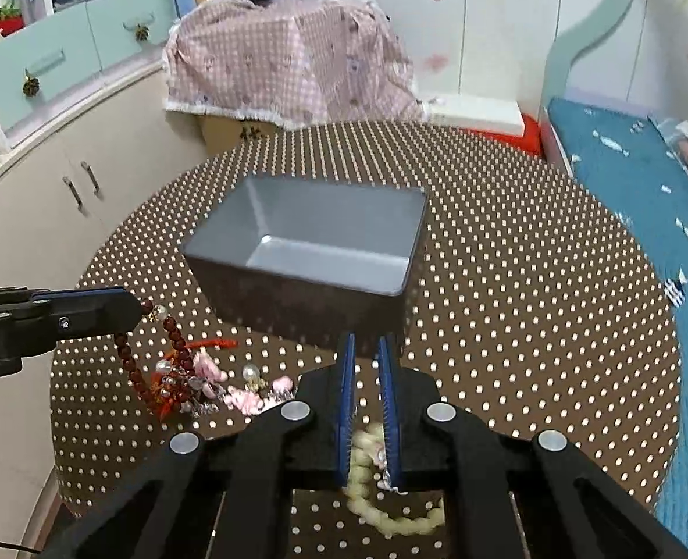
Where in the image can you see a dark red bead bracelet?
[133,369]

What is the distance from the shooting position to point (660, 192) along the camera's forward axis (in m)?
0.753

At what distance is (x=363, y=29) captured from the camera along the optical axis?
101.6cm

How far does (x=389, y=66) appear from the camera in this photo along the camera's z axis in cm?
116.9

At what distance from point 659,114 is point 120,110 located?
6.891 ft

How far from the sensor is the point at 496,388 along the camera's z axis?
0.666 ft

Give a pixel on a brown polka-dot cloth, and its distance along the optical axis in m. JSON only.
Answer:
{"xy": [511, 282], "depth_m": 0.259}

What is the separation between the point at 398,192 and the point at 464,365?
124 millimetres

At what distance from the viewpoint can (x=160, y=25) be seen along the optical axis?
0.866 metres

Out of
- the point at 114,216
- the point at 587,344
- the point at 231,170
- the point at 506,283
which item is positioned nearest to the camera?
the point at 587,344

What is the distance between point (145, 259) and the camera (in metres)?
0.320

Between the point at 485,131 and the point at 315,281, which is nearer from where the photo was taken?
the point at 315,281

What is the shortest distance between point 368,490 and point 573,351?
163 millimetres

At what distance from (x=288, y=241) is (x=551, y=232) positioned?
0.791ft

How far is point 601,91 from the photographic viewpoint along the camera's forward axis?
1096mm

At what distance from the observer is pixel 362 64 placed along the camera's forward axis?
111.1 centimetres

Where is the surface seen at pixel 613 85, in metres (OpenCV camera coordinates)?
(1.160, -0.818, 1.051)

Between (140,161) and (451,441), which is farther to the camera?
(140,161)

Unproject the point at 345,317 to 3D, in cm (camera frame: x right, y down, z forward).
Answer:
(0.1, 2.1, 20.3)
